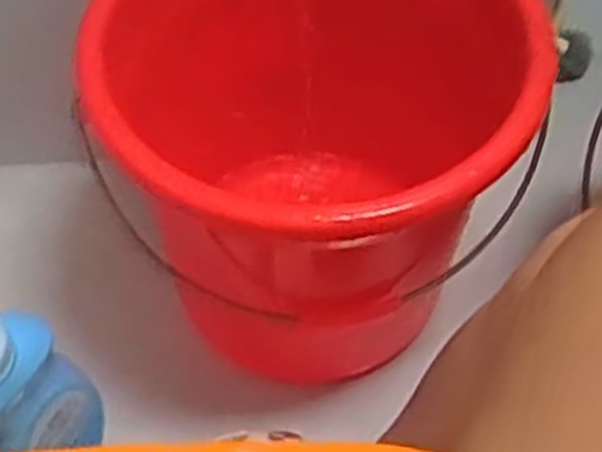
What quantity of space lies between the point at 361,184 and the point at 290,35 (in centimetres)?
23.8

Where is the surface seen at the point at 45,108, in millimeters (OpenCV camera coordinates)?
(-318, -146, 1255)

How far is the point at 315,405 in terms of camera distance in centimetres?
102.5

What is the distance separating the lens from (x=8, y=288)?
1255 mm

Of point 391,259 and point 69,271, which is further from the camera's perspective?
point 69,271

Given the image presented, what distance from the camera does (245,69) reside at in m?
1.02

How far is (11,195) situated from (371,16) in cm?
50.3

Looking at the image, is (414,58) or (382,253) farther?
(414,58)

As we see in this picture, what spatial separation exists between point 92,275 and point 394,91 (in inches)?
17.22

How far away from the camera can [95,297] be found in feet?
4.07

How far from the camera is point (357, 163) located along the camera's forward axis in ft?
3.81

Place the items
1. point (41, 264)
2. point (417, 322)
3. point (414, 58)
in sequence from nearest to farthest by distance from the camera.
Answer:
point (417, 322)
point (414, 58)
point (41, 264)

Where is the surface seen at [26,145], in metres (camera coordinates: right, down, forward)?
(-0.353, -0.104, 1.295)

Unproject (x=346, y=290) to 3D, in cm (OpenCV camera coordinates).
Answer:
(4.0, 5.6, 89.9)

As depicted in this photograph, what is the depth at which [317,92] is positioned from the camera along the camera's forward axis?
107.5 cm

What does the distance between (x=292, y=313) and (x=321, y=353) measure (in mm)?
125

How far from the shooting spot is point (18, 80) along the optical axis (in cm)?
120.1

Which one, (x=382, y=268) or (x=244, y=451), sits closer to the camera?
(x=244, y=451)

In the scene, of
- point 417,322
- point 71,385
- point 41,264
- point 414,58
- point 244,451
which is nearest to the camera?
point 244,451

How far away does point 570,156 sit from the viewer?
1211mm

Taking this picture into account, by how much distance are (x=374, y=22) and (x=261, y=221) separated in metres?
0.37

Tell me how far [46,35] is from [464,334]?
685 mm

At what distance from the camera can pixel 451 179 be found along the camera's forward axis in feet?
2.31
